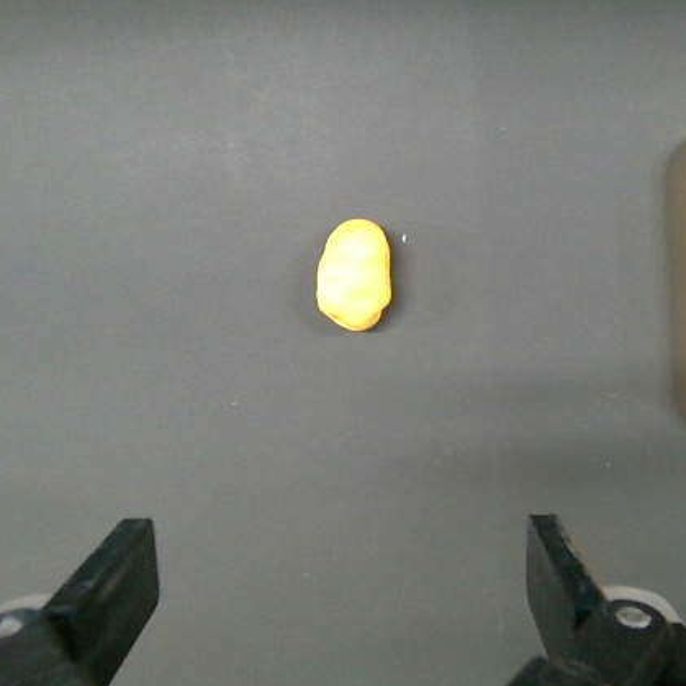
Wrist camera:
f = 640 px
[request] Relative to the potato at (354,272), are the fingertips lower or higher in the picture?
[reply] Lower.
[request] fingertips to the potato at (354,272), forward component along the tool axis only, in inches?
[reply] Roughly 14.6 in.
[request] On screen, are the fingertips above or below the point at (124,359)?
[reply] Below.
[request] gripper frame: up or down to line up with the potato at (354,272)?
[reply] Up.
